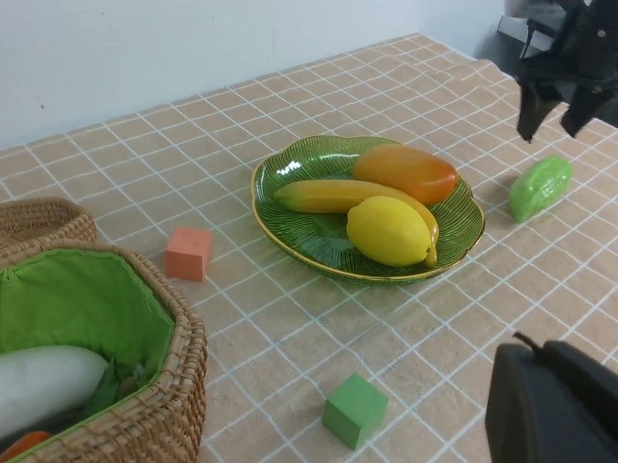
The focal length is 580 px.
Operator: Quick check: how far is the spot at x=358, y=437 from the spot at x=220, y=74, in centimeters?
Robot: 58.6 cm.
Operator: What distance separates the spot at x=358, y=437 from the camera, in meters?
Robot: 0.437 m.
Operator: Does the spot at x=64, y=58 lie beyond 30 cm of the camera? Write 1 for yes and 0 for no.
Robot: 1
